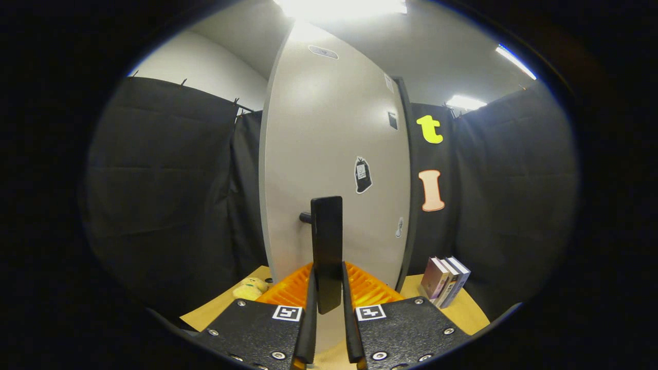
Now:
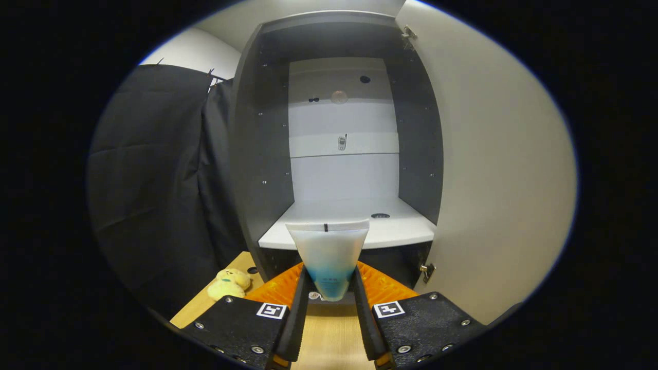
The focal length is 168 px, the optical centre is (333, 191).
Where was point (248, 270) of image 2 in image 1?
[265, 280]
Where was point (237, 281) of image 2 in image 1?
[258, 286]
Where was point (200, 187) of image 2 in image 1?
[228, 210]
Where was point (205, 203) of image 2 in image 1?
[233, 224]
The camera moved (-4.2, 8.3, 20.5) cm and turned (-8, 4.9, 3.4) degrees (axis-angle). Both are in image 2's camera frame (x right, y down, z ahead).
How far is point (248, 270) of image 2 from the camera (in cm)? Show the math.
Match in image 1: (265, 280)
Lens distortion: too large to triangulate
Depth by eye ≈ 53.4 cm
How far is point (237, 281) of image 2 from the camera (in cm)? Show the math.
Match in image 1: (258, 286)
Lens distortion: too large to triangulate
Depth by eye ≈ 40.8 cm
